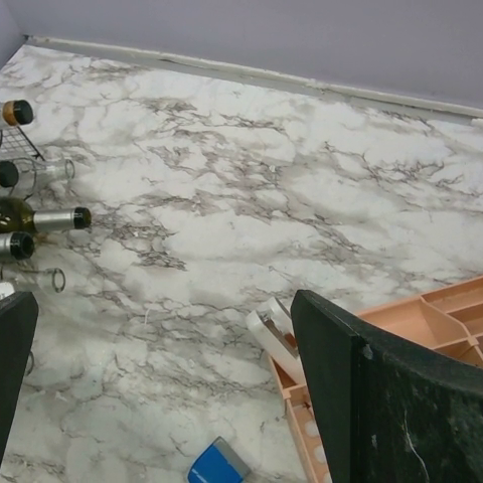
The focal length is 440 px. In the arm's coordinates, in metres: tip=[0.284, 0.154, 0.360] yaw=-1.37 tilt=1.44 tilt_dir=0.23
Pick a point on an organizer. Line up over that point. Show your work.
Organizer: at (452, 312)
Spot straight below the gripper: (246, 443)
Gap right in the image ≈ 0.206 m
Gap up in the image ≈ 0.098 m
Image right, in the arm's axes = (cos(yaw), sin(yaw)) = (cos(-1.37), sin(-1.37)) = (0.199, -0.980)
Image up, in the arm's axes = (-sin(yaw), cos(yaw)) = (0.980, 0.199)
Move = gap right * image right + gap up * image up = 0.206 * (0.199, -0.980) + 0.098 * (0.980, 0.199) = (0.137, -0.182) m
Goal = tip + move = (0.284, 0.154) + (0.137, -0.182) = (0.421, -0.028) m
Length of the move = sqrt(0.137^2 + (-0.182)^2) = 0.228 m
Lined up before the move (within 0.02 m)? 0.228 >= 0.02, so no
